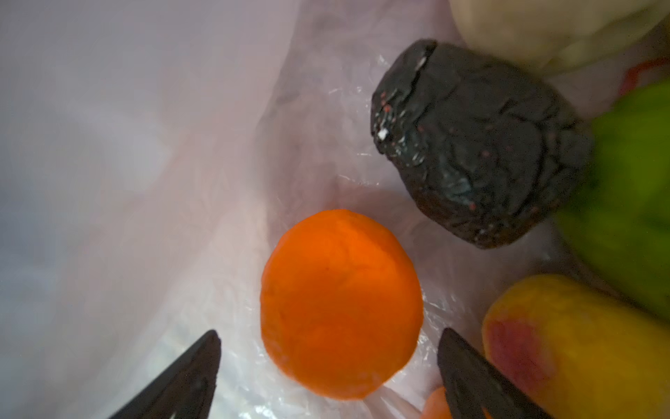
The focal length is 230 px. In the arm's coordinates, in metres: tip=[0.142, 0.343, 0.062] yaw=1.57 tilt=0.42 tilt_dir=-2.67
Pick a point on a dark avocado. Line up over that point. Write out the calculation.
Dark avocado: pixel (477, 145)
Where the gripper would land: (331, 341)
Offset right in the picture ≈ 0.046 m
Offset up in the picture ≈ 0.070 m
Picture right, in the arm's axes = (cos(yaw), sin(yaw)) = (cos(1.57), sin(1.57)) = (0.001, 1.000)
Picture up, in the arm's axes = (-sin(yaw), cos(yaw)) = (-1.000, 0.001)
Move = offset right × picture right + offset up × picture up = 0.046 × (0.001, 1.000) + 0.070 × (-1.000, 0.001) = (-0.070, 0.046) m
Goal = tip + move = (0.142, 0.343) + (-0.070, 0.046) = (0.072, 0.389) m
Distance to move = √((-0.070)² + 0.046²) = 0.084 m
Lined up before the move (within 0.02 m)? 0.084 ≥ 0.02, so no
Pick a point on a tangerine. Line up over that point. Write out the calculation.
Tangerine: pixel (340, 304)
Where the gripper would land: (331, 341)
Offset right in the picture ≈ 0.004 m
Offset up in the picture ≈ 0.017 m
Picture right, in the arm's axes = (cos(yaw), sin(yaw)) = (cos(1.57), sin(1.57)) = (0.001, 1.000)
Picture up, in the arm's axes = (-sin(yaw), cos(yaw)) = (-1.000, 0.001)
Move = offset right × picture right + offset up × picture up = 0.004 × (0.001, 1.000) + 0.017 × (-1.000, 0.001) = (-0.017, 0.004) m
Goal = tip + move = (0.142, 0.343) + (-0.017, 0.004) = (0.125, 0.347) m
Distance to move = √((-0.017)² + 0.004²) = 0.017 m
Lined up before the move (within 0.02 m)? 0.017 < 0.02, so yes
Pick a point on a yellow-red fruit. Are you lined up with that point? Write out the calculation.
Yellow-red fruit: pixel (580, 348)
Where the gripper would land: (331, 341)
Offset right in the picture ≈ 0.082 m
Offset up in the picture ≈ 0.011 m (measured parallel to the ground, though from here the point appears below the landing spot)
Picture right, in the arm's axes = (cos(yaw), sin(yaw)) = (cos(1.57), sin(1.57)) = (0.001, 1.000)
Picture up, in the arm's axes = (-sin(yaw), cos(yaw)) = (-1.000, 0.001)
Move = offset right × picture right + offset up × picture up = 0.082 × (0.001, 1.000) + 0.011 × (-1.000, 0.001) = (-0.011, 0.082) m
Goal = tip + move = (0.142, 0.343) + (-0.011, 0.082) = (0.131, 0.425) m
Distance to move = √((-0.011)² + 0.082²) = 0.083 m
Lined up (within 0.02 m)? 0.083 ≥ 0.02, so no
